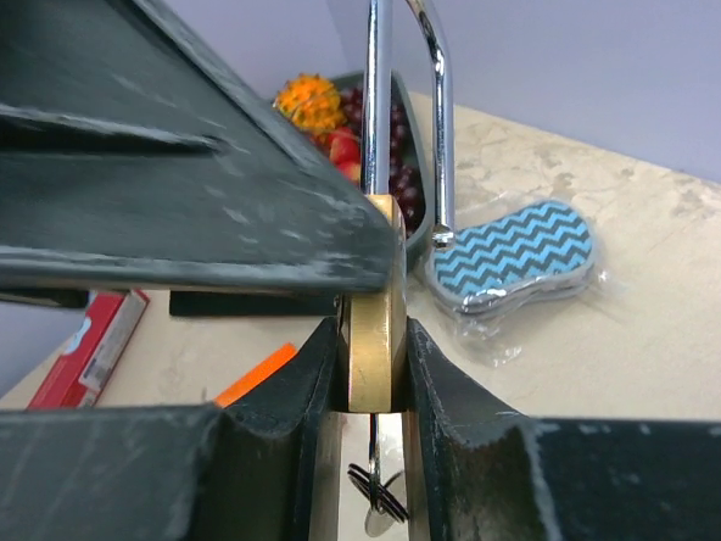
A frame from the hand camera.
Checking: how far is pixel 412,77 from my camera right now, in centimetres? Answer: 70.7 cm
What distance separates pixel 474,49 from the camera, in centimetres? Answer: 58.3 cm
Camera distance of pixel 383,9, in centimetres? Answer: 12.5 cm
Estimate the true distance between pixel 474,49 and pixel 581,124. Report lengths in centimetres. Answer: 16.0 cm
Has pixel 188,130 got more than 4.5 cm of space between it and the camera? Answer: yes
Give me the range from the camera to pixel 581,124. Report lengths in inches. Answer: 21.5 in
